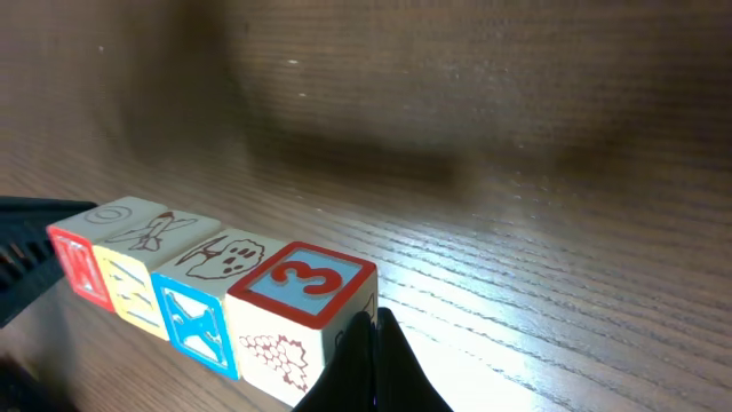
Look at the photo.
- distance between the whitish block seen at (300, 300) and pixel (561, 215): 10.3 centimetres
- the whitish block seen at (300, 300) depth value: 9.4 centimetres
- camera range to pixel (511, 80): 14.2 centimetres
- more distant of pixel (534, 301) / pixel (190, 166): pixel (190, 166)
- proximity winner pixel (240, 387) vs pixel (561, 215): pixel (561, 215)
- lens-to-pixel (601, 92) distance: 12.9 centimetres
- pixel (128, 299) distance from lens: 12.4 centimetres
